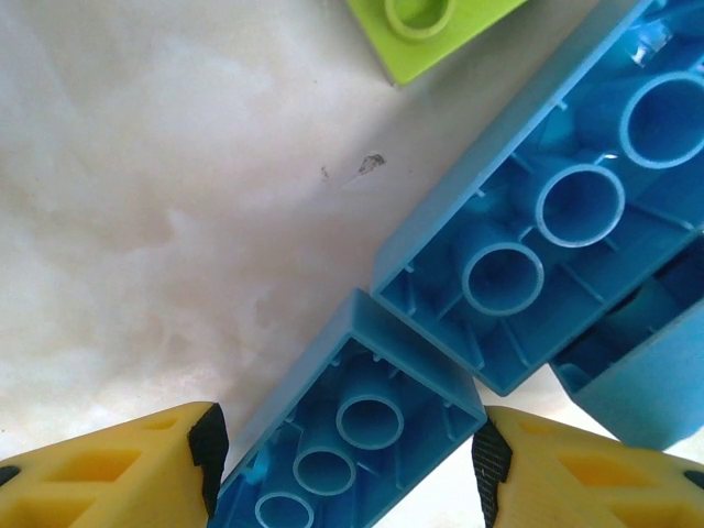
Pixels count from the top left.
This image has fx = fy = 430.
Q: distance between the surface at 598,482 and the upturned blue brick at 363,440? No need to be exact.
41 millimeters
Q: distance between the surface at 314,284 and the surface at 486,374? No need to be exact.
41 millimeters
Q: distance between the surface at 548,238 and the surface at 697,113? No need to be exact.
26 millimeters
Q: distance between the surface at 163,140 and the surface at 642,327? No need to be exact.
95 millimeters
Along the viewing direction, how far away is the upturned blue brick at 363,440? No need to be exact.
85 millimeters
